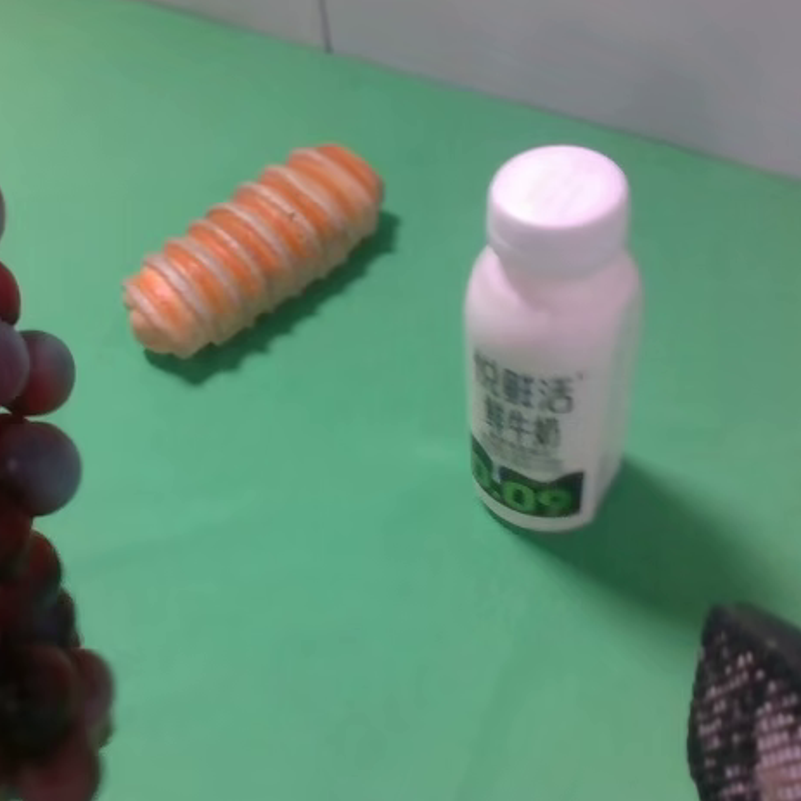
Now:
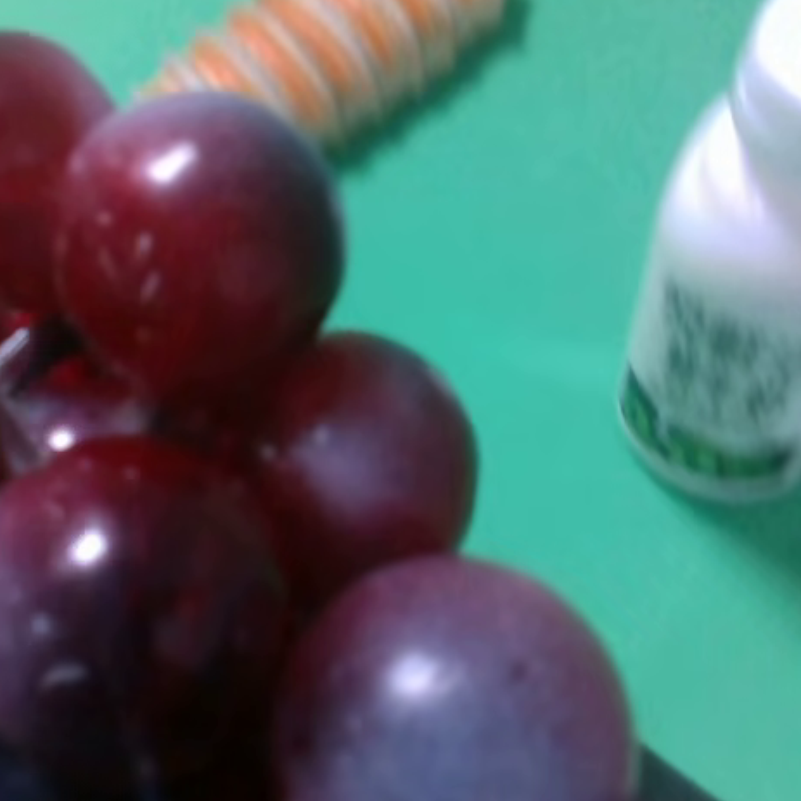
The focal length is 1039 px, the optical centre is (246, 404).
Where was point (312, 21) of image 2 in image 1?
[247, 230]
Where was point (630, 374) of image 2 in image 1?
[473, 442]
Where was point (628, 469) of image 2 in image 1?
[482, 519]
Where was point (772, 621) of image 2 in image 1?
[586, 612]
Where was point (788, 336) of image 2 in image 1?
[545, 377]
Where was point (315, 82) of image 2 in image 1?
[251, 269]
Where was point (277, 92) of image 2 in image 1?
[228, 276]
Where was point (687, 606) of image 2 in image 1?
[528, 606]
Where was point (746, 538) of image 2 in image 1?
[565, 559]
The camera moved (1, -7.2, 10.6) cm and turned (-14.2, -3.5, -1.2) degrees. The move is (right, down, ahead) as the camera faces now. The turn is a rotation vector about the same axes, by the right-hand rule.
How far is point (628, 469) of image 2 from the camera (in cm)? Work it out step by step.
Match in image 1: (482, 519)
Lens distortion: small
Corrected for the turn = (482, 519) rotated by (14.2, 3.5, 1.2) degrees = (551, 266)
Shift in y = 266 - 469 = -203 px
Pixels from centre = 266 - 404 = -138 px
Depth = (focal length * move down - pixels from centre * move ahead) / shift = (1039 * (-7.2) - (-138) * 10.6) / (-203) = (-7480.8 - (-1462.8)) / (-203) = -6018 / (-203) = 29.6 cm
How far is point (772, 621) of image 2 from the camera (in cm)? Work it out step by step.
Match in image 1: (586, 612)
Lens distortion: small
Corrected for the turn = (586, 612) rotated by (14.2, 3.5, 1.2) degrees = (649, 361)
Shift in y = 361 - 621 = -260 px
Pixels from centre = 361 - 404 = -43 px
Depth = (focal length * move down - pixels from centre * move ahead) / shift = (1039 * (-7.2) - (-43) * 10.6) / (-260) = (-7480.8 - (-455.8)) / (-260) = -7025 / (-260) = 27.0 cm
